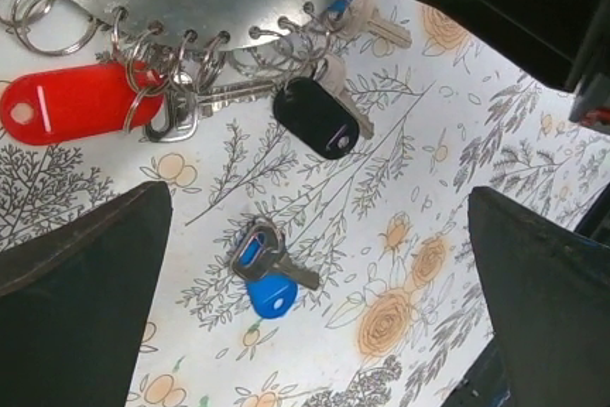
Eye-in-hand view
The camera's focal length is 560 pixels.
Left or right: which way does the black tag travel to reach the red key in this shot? Left
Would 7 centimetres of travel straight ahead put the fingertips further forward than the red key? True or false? True
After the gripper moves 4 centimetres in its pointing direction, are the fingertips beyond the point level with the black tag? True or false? False
